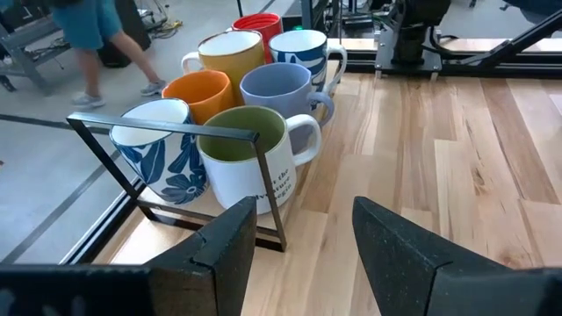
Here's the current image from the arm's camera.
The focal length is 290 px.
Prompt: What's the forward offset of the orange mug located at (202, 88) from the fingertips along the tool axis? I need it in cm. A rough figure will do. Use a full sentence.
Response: The forward distance from the fingertips along the gripper's axis to the orange mug located at (202, 88) is 30 cm.

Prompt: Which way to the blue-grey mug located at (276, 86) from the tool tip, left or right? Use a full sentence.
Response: For alignment with the blue-grey mug located at (276, 86), the direction of travel is left.

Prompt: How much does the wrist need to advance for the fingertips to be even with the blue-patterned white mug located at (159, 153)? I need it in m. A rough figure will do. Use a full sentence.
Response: The remaining forward travel before the fingers are even with the blue-patterned white mug located at (159, 153) is 0.17 m.

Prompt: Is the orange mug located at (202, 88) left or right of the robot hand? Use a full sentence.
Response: The orange mug located at (202, 88) lies to the gripper's left.

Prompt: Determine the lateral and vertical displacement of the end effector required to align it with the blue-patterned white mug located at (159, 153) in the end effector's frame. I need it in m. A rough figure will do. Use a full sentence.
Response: The alignment correction needed for the blue-patterned white mug located at (159, 153) in the gripper frame is 0.13 m left and 0.03 m down.

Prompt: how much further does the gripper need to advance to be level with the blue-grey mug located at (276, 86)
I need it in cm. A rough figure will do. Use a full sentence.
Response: The fingertips would draw level with the blue-grey mug located at (276, 86) after a forward move of 30 cm.

